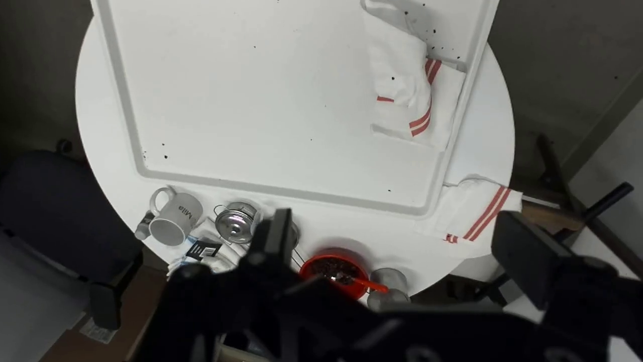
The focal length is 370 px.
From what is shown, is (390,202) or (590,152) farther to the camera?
(590,152)

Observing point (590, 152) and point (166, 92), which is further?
point (590, 152)

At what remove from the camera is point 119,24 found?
651 millimetres

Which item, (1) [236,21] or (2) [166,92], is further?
(2) [166,92]

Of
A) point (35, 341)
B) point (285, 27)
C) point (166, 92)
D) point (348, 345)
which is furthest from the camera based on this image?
point (35, 341)

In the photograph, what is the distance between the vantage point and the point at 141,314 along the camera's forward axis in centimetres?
199.2

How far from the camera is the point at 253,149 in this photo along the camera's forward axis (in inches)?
29.97

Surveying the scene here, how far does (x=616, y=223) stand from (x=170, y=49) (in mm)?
1271

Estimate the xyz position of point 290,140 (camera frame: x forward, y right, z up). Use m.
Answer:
(0.737, -0.063, 0.084)

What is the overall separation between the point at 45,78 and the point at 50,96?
8.8 centimetres

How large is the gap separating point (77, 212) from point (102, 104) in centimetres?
78.5

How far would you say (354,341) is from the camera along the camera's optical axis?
7.8 centimetres

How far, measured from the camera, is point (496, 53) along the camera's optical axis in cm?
123.8

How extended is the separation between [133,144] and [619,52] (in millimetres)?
1436

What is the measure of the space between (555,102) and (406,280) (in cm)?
91.1

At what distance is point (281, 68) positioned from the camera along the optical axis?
0.658m

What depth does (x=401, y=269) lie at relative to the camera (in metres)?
0.895

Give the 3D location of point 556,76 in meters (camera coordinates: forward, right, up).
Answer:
(1.248, 0.795, 0.359)

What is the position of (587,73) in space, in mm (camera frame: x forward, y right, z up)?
(1225, 882, 363)

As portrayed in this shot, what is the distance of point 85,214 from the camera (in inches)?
52.68

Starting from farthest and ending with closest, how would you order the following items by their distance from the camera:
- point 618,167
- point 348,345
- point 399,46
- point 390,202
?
point 618,167 > point 390,202 > point 399,46 > point 348,345

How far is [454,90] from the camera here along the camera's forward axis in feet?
1.927

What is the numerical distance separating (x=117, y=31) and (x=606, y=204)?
3.958ft
